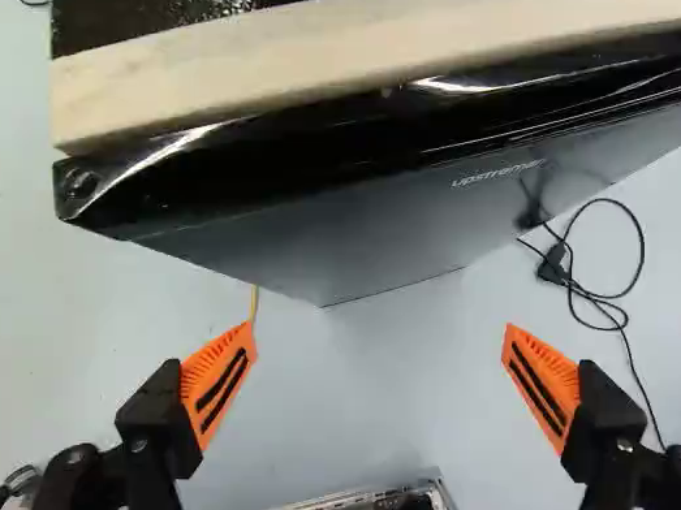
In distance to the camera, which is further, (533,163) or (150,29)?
(533,163)

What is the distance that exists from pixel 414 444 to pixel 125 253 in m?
0.991

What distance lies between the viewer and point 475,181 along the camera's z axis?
21.4cm

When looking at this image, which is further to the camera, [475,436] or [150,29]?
[475,436]

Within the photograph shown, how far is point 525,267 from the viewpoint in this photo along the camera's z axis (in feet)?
3.002

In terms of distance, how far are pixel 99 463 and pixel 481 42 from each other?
23.9 centimetres

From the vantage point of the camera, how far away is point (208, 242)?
21.2 cm

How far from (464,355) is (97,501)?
90.5cm

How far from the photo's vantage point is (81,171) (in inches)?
6.22

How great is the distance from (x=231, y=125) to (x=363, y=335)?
2.594 ft

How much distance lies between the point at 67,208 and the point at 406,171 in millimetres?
165

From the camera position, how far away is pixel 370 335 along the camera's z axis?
884 mm

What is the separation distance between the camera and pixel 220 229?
194mm

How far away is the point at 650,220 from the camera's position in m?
0.910

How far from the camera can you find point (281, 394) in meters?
0.856

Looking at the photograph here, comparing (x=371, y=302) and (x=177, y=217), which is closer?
(x=177, y=217)

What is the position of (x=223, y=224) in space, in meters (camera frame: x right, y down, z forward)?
(-0.066, -0.017, 0.188)

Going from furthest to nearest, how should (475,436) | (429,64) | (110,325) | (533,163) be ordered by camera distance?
1. (110,325)
2. (475,436)
3. (533,163)
4. (429,64)

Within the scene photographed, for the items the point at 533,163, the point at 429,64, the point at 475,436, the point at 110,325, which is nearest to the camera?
the point at 429,64

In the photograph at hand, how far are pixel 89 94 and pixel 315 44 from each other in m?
0.110

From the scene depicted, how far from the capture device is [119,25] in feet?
0.566

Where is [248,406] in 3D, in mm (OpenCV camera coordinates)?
(-244, 407, 855)

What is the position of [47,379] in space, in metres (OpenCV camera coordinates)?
(-0.786, 0.338, 0.910)
